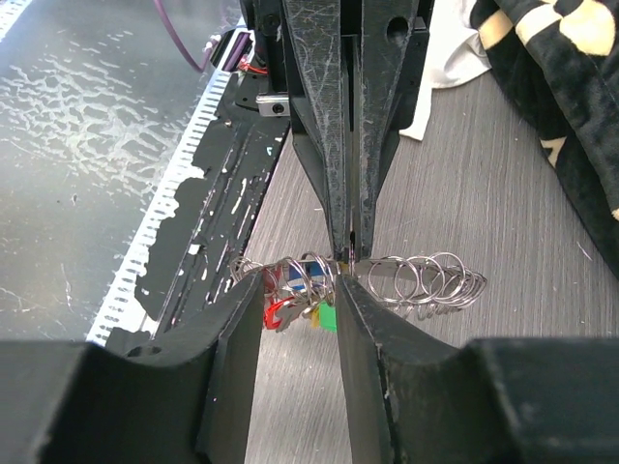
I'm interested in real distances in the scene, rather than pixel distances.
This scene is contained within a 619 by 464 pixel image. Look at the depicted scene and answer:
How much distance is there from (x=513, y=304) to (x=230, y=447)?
40.9 centimetres

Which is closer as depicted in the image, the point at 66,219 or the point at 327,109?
the point at 327,109

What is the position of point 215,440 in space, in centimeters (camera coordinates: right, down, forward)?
(-1.7, 3.9, 7.1)

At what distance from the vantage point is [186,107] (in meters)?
0.513

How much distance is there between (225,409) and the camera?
76mm

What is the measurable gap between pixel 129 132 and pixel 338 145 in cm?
44.9

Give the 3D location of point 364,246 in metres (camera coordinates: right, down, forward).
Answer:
(0.023, 0.004, 0.143)

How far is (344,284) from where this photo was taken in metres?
0.128

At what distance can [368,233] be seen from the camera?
0.466 ft

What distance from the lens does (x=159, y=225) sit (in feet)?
1.476

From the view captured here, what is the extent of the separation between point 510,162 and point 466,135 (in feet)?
0.209

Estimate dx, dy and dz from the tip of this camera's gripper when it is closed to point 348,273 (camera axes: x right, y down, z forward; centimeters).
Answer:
(2.1, -0.2, 0.9)

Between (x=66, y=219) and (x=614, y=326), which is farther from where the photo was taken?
(x=66, y=219)

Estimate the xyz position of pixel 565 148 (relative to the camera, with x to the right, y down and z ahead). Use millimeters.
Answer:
(300, -101, 431)

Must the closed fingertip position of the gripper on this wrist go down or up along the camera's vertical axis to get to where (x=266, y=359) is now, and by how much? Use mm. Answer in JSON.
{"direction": "down", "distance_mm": 110}

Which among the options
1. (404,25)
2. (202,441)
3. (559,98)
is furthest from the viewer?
(559,98)

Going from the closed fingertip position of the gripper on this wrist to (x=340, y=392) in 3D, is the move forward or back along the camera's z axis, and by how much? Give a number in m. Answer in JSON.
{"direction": "forward", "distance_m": 0.232}

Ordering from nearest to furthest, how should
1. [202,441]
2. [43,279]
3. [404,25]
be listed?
[202,441] → [404,25] → [43,279]

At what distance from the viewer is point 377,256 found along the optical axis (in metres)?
0.433

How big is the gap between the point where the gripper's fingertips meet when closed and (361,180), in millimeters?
46

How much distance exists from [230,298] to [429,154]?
429 mm

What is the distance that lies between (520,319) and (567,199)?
0.166 m

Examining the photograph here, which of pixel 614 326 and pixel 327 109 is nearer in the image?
pixel 327 109

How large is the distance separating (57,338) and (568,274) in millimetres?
565

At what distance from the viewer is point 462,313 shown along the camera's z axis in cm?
40.8

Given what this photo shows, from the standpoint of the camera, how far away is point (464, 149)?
484mm

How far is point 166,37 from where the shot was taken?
56.2cm
